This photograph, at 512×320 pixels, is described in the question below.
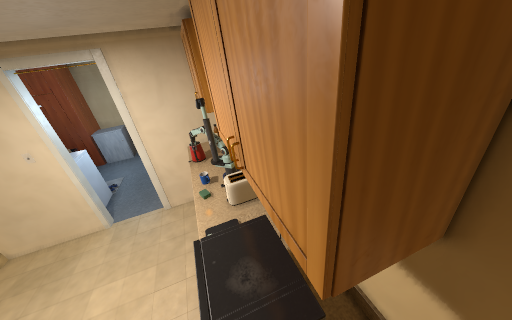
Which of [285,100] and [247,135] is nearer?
[285,100]

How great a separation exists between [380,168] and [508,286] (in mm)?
388

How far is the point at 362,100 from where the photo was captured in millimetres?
184

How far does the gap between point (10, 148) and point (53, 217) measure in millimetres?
941

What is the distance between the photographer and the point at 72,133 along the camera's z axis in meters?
4.210

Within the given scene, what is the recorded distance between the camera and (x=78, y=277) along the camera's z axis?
6.818ft

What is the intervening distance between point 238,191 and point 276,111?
110.9 cm

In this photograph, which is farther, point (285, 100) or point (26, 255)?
point (26, 255)

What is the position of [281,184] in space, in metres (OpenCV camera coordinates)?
(0.053, 0.051, 0.395)

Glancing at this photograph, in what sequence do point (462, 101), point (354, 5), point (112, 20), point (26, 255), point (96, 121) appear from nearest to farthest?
point (354, 5), point (462, 101), point (112, 20), point (26, 255), point (96, 121)

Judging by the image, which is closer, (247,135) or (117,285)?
(247,135)

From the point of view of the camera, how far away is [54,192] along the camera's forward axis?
2.296 m

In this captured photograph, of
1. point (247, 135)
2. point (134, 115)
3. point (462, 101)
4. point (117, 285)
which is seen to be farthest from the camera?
point (134, 115)

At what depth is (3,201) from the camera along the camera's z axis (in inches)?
84.89

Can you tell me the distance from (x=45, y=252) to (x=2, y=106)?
1828 mm

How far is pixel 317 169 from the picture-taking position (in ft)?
0.792

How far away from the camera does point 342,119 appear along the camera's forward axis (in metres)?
0.189

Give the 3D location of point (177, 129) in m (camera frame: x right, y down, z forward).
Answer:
(-1.026, -0.398, 2.492)

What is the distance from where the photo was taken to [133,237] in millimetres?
2485

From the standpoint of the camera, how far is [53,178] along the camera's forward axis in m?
2.234

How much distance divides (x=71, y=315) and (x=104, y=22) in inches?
101.94

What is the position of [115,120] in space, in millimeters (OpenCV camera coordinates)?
(-3694, -1038, 5015)

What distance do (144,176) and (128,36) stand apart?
2.704 metres
